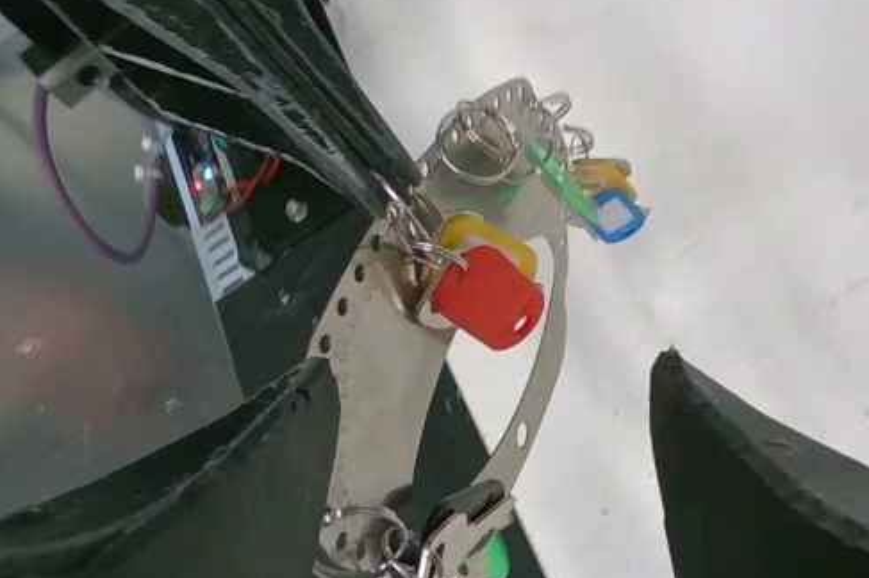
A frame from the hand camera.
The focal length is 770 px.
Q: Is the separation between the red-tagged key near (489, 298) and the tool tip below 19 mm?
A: No
